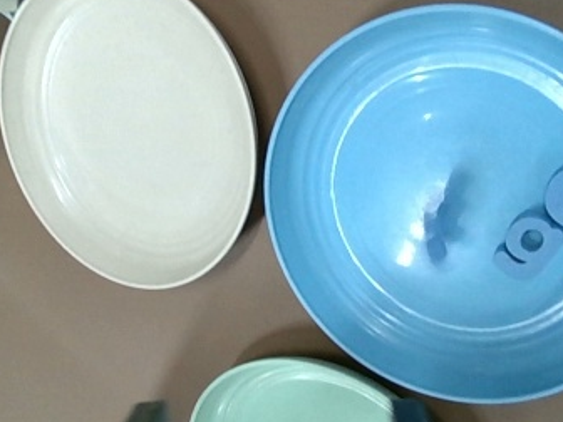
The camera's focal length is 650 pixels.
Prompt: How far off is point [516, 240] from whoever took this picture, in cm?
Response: 30.8 cm

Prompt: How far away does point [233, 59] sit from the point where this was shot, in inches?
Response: 13.6 in

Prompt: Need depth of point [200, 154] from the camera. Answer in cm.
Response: 39.0 cm

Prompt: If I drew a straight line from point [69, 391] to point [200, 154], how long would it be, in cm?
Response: 25.7 cm

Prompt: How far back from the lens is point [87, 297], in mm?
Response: 486 mm

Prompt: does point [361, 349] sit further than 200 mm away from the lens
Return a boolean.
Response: true

